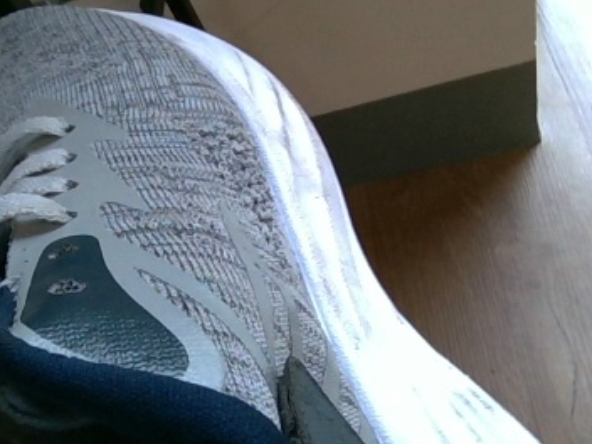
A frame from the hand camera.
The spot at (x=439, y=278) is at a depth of 26.0 inches.
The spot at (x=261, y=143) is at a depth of 6.0 inches.
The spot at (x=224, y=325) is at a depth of 3.6 inches.
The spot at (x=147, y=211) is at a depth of 4.5 inches.
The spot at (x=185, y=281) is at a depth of 3.8 inches.
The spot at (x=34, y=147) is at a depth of 5.6 inches.
